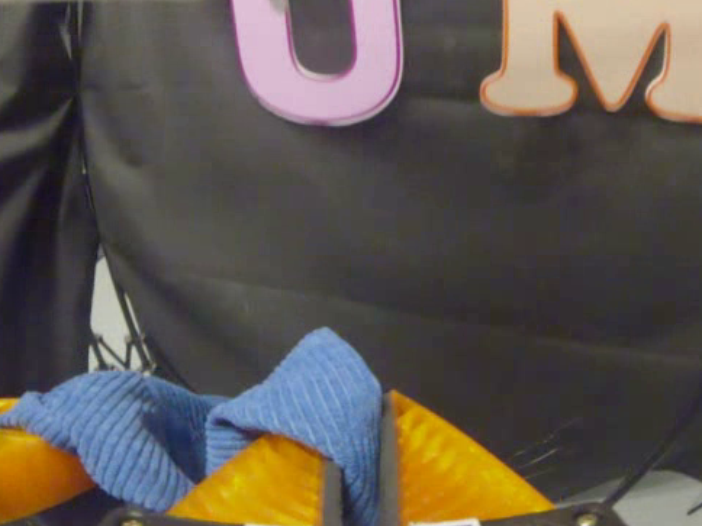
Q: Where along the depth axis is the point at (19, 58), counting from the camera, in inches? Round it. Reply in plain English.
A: The estimated depth of the point at (19, 58) from the camera is 22 inches.
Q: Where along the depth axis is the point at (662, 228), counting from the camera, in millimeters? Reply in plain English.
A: From the viewpoint of this photo, the point at (662, 228) is 500 millimeters away.
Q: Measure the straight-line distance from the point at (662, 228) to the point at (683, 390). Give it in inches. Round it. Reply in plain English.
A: The point at (662, 228) and the point at (683, 390) sit about 14 inches from each other.
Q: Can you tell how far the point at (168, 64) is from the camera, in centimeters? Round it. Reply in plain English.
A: Seen from the camera, the point at (168, 64) lies at a depth of 63 centimeters.
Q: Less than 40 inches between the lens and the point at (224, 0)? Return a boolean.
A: true
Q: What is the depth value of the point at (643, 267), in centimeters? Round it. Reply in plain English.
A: The estimated depth of the point at (643, 267) from the camera is 53 centimeters.
